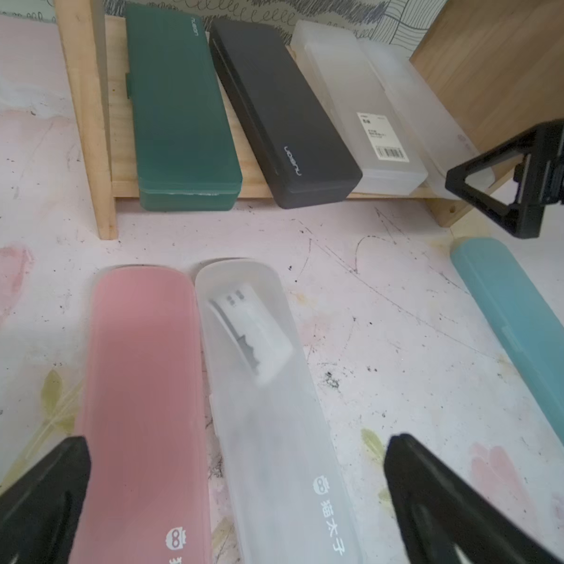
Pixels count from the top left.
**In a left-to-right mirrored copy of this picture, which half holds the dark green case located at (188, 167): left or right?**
right

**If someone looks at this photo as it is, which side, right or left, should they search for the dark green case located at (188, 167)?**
left

